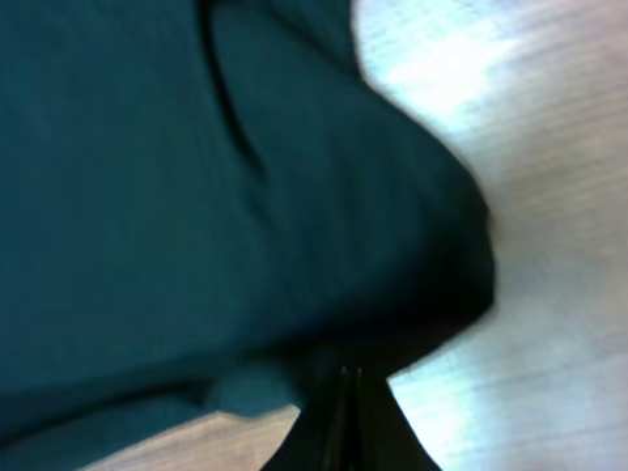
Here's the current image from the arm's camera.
which of pixel (x=268, y=187) and pixel (x=37, y=373) does the camera see from farther away
Farther: pixel (x=37, y=373)

How far away from the viewer does pixel (x=295, y=75) sit? No need to be exact.
Its depth is about 231 millimetres.

Distance between pixel (x=398, y=113) and pixel (x=626, y=151) please
No need to be exact.
Approximately 107 millimetres.

Tell me how far into the scene pixel (x=390, y=272) sits, measured from the camera. No need to be exact.
Estimated at 241 millimetres.

Measure the straight-line distance from pixel (x=37, y=373) to pixel (x=268, y=187). No need to be exact.
approx 258 millimetres

Tell me by how much pixel (x=366, y=348) is farther from the camera than pixel (x=626, y=151). No need to be exact.
It's 78 millimetres deeper.

